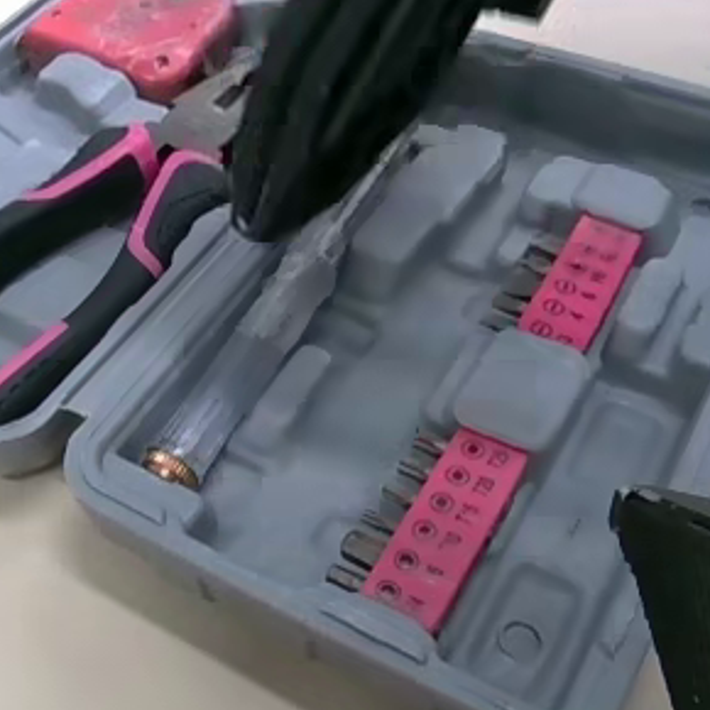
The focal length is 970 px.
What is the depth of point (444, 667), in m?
0.170
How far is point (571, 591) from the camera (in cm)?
18.5
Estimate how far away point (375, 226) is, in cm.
24.8
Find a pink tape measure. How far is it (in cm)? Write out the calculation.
Position in the image: (135, 20)
Opposite edges: (58, 0), (231, 47)
Size in the image = √((231 − 58)² + (47 − 0)²) = 179 px
Actual size ≈ 6.3 cm
Distance from the camera = focal length × actual size / size in the image = 970 × 6.3 / 179 = 34.1 cm
